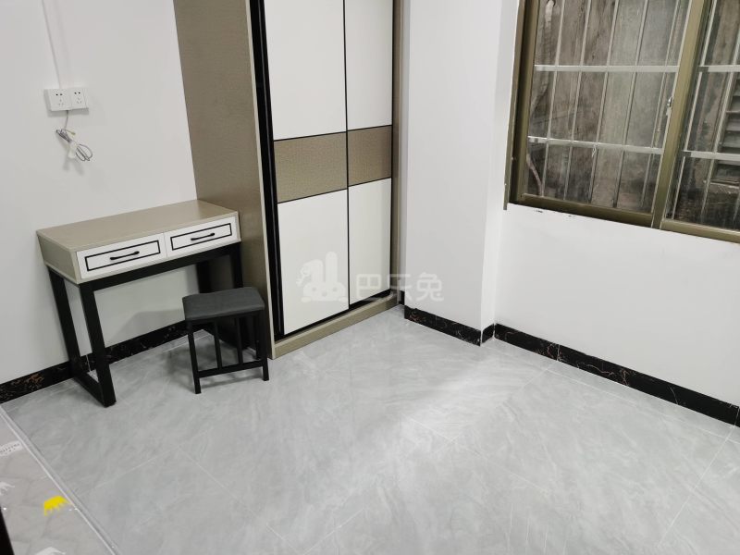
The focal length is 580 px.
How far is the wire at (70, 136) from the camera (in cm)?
258.7
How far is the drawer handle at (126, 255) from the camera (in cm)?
251.4
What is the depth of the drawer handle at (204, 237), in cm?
276.8
